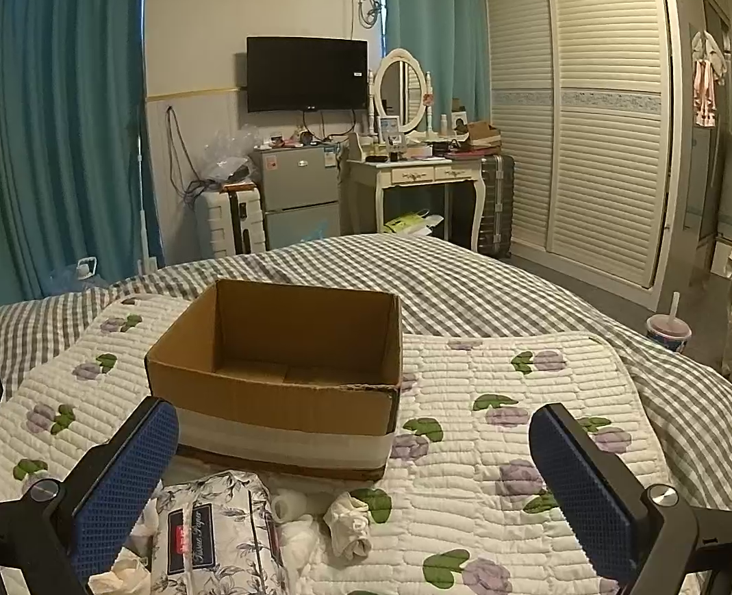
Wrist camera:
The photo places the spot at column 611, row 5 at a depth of 1.61 m.
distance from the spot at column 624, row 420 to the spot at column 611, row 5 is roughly 2.38 m
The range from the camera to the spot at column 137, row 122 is 1.91 m.
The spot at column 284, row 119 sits 2.21 m from the camera.
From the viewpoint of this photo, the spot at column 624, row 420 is 0.39 m away.
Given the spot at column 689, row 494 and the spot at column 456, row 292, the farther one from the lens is the spot at column 456, row 292.
